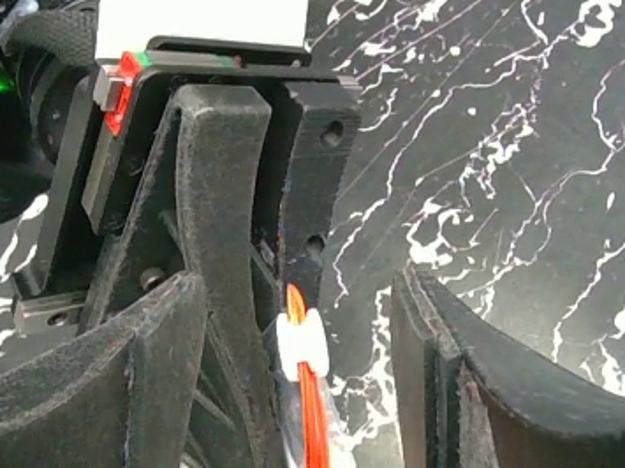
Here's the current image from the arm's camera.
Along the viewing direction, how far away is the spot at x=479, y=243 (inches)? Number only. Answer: 16.3
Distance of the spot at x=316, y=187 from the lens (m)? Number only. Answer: 0.184
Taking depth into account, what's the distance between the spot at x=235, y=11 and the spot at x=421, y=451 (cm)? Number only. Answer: 11.5
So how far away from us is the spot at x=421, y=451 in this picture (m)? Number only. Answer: 0.104
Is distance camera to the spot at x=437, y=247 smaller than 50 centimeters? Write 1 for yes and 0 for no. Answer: 1
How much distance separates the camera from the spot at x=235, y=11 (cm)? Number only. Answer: 16.9
